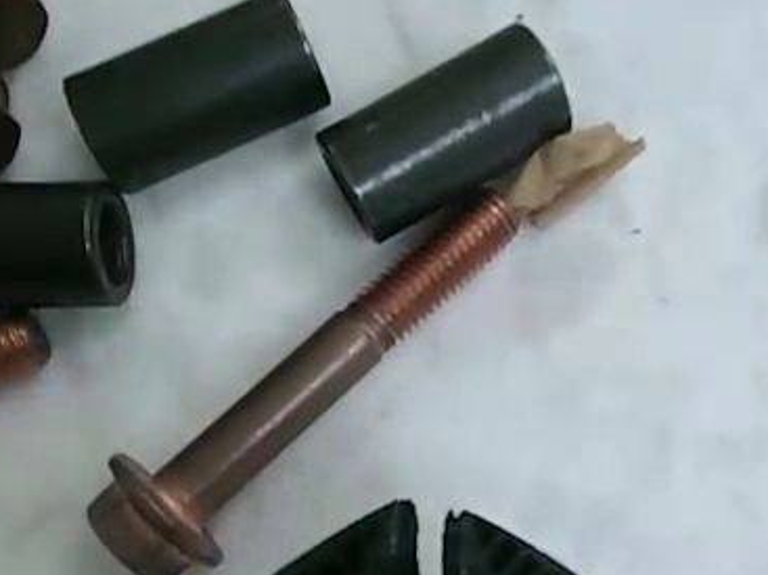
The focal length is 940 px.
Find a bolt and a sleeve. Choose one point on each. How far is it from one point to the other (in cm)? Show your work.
Bolt: pixel (304, 389), depth ≈ 13.7 cm
Sleeve: pixel (442, 126), depth ≈ 13.6 cm
Offset across the image ≈ 4.3 cm
Depth offset = 13.7 - 13.6 = 0.1 cm
Straight-line distance = √(offset across the image² + depth offset²) = √(4.3² + 0.1²) = 4.3 cm
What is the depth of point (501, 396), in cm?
14.9
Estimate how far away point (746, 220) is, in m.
0.154
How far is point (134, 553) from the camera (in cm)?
13.1
